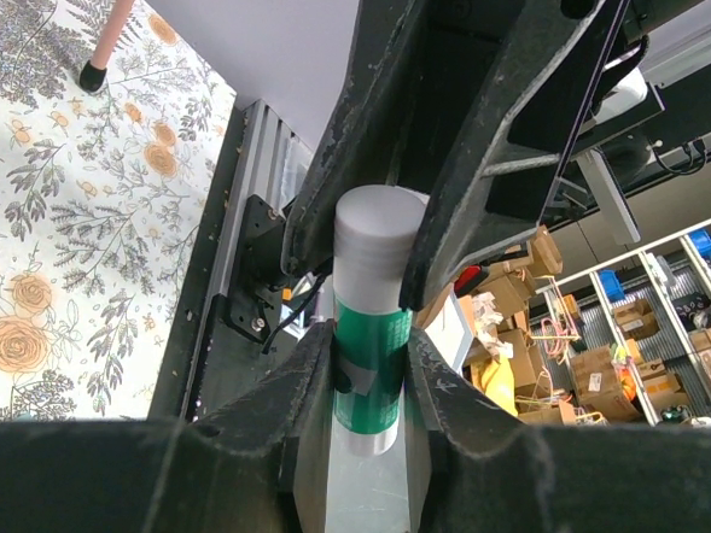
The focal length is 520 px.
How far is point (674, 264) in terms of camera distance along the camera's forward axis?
4011 mm

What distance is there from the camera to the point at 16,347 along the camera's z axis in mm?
355

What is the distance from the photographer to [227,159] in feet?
2.235

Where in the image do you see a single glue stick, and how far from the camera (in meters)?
[373,302], 0.114 meters

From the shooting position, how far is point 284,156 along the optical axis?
0.783m

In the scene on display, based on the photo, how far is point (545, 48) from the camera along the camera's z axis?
0.116m

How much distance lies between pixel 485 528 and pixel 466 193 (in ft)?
0.232

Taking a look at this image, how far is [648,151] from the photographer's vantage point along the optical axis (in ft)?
2.978

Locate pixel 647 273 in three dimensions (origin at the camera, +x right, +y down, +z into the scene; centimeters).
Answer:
(229.5, 5.1, 396.5)

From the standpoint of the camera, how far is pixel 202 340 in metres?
0.506

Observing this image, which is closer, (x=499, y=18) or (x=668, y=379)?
(x=499, y=18)

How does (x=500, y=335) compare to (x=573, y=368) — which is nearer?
(x=500, y=335)

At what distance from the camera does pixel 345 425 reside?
0.141 meters

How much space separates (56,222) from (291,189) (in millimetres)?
366

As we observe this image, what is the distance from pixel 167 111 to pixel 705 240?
430.3 cm

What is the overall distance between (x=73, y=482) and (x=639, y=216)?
4874mm

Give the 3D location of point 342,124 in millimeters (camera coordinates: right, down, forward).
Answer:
(-3, -32, 116)

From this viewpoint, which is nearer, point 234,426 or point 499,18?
point 234,426
